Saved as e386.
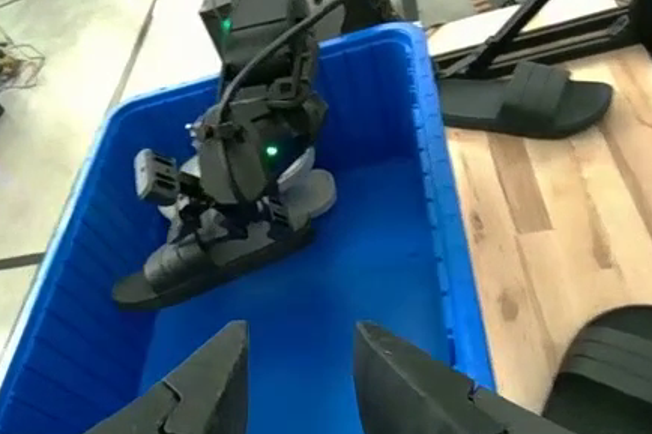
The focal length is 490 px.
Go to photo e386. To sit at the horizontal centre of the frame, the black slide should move left.
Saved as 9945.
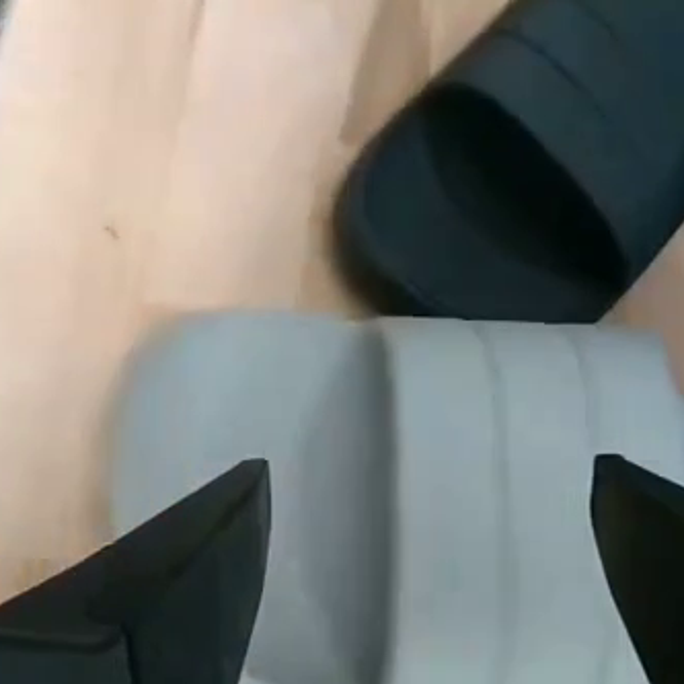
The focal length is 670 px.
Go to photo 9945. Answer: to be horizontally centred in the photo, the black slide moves left.
